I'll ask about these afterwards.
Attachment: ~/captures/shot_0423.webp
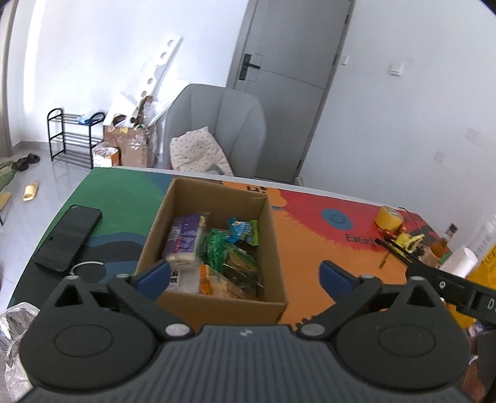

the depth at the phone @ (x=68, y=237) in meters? 0.30
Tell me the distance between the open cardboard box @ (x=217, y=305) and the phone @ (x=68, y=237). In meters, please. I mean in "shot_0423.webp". 0.29
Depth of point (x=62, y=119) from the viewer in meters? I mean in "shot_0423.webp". 1.57
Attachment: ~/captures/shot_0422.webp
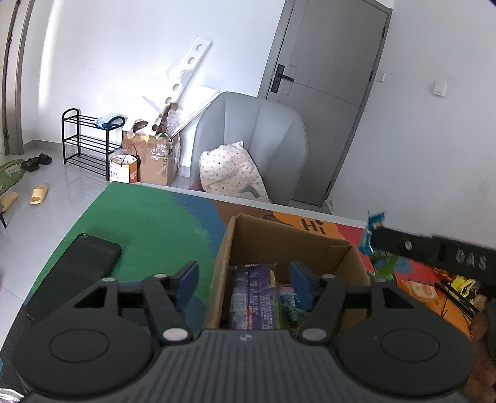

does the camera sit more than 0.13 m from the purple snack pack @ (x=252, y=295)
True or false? true
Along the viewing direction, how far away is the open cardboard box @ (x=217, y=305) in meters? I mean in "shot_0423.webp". 0.20
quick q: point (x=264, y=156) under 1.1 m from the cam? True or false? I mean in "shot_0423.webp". false
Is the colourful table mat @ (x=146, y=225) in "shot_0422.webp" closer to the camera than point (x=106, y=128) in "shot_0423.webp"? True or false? true
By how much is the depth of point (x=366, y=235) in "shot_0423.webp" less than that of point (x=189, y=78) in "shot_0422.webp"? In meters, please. 1.01
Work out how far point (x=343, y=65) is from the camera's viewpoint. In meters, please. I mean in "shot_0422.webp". 1.56
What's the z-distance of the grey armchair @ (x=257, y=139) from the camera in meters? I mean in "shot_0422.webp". 1.01
